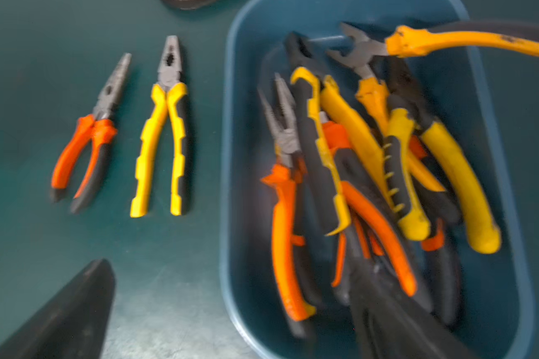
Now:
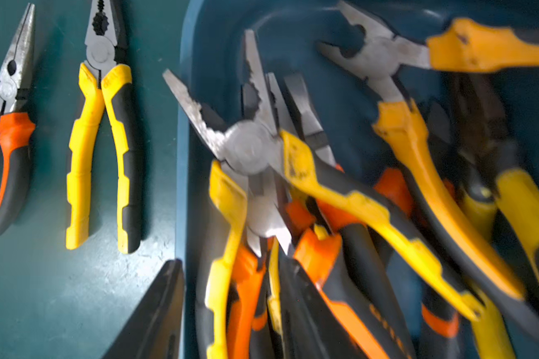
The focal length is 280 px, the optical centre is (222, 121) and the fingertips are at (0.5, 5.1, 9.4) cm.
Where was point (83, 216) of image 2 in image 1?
[146, 190]
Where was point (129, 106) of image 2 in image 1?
[185, 108]
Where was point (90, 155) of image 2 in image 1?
[155, 144]
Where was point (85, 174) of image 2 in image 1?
[151, 157]
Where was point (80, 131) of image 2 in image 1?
[151, 127]
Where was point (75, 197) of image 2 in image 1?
[142, 174]
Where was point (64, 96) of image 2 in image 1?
[137, 111]
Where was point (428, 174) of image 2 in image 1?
[385, 119]
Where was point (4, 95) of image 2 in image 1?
[100, 107]
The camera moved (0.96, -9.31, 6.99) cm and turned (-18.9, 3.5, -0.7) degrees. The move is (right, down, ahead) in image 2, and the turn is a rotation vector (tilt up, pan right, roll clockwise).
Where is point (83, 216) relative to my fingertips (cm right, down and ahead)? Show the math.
In image 1: (146, 190)
Lens distortion: small
Corrected for the turn = (146, 190) rotated by (18.9, -3.5, 0.7) degrees = (129, 96)
Shift in y = 96 - 216 = -120 px
Pixels from centre = 96 - 121 = -25 px
Depth = (focal length · move down - pixels from centre · move ahead) / shift = (280 · (-9.31) - (-25) · 6.99) / (-120) = (-2606.8 - (-174.75)) / (-120) = -2432.05 / (-120) = 20.3 cm
Right of the camera ≈ -10.2 cm
Down from the camera ≈ 6.5 cm
Offset = (right, down, depth) - fingertips = (-10.2, 6.5, 20.3) - (0.5, 5.1, 9.4) = (-10.7, 1.4, 10.9) cm
Would closing now pinch that exact spot? no
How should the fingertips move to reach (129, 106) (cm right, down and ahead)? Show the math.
In image 1: (185, 108)
Lens distortion: small
Corrected for the turn = (185, 108) rotated by (18.9, -3.5, 0.7) degrees = (165, 9)
Shift in y = 9 - 106 = -97 px
Pixels from centre = 9 - 121 = -112 px
Depth = (focal length · move down - pixels from centre · move ahead) / shift = (280 · (-9.31) - (-112) · 6.99) / (-97) = (-2606.8 - (-782.88)) / (-97) = -1823.92 / (-97) = 18.8 cm
Right of the camera ≈ -6.4 cm
Down from the camera ≈ -0.9 cm
Offset = (right, down, depth) - fingertips = (-6.4, -0.9, 18.8) - (0.5, 5.1, 9.4) = (-6.9, -6.0, 9.4) cm
Would closing now pinch that exact spot? no
